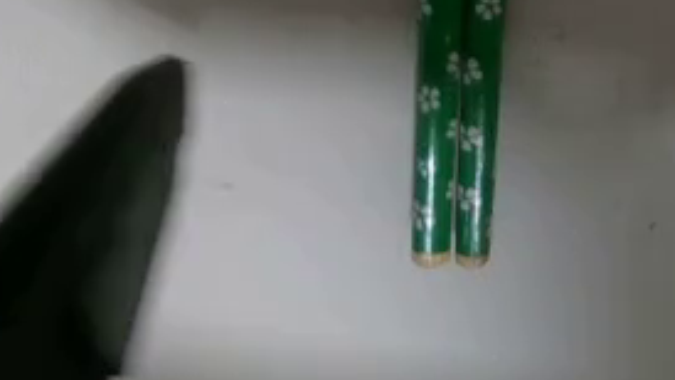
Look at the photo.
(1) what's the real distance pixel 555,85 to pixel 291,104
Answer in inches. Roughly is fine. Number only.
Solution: 2
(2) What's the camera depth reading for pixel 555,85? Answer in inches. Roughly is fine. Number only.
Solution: 6
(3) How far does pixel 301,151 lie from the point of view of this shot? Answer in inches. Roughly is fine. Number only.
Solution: 6
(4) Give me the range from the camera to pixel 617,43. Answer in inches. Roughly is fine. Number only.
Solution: 5
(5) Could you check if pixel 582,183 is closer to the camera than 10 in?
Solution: yes
